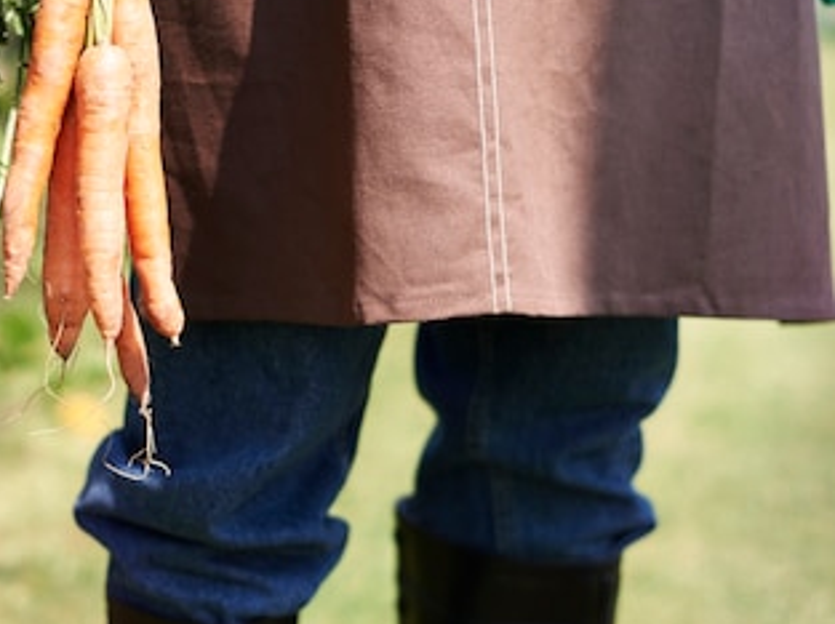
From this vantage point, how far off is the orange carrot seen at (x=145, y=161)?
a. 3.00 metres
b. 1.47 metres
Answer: b
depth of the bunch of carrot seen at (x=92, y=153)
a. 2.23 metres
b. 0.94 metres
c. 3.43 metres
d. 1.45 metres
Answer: d
